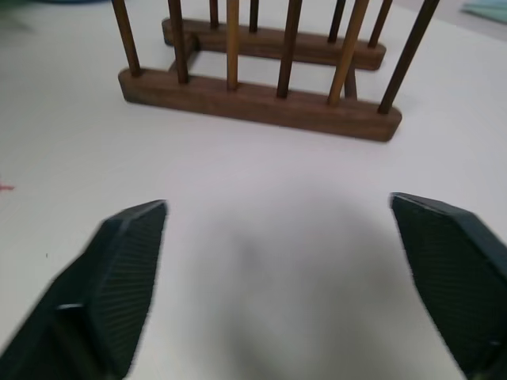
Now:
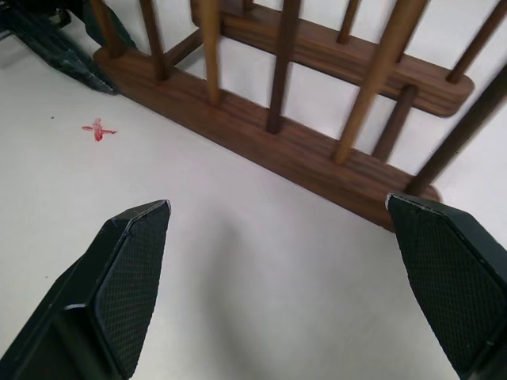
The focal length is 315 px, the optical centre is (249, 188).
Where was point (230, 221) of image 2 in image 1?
hidden
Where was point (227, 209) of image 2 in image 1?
hidden
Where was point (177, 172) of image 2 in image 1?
[71, 220]
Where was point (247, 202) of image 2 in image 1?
hidden
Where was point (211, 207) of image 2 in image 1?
hidden
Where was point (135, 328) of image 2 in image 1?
on the gripper
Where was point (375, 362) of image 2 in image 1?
out of view
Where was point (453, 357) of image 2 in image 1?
on the gripper
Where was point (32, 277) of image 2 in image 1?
out of view
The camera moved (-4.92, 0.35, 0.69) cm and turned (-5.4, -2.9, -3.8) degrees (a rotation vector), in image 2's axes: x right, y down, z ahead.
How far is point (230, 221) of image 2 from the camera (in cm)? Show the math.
In image 1: hidden, so can't triangulate
Depth by eye ~ 15.0 cm
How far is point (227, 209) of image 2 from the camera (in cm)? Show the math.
In image 1: hidden, so can't triangulate
Depth by eye ~ 15.3 cm
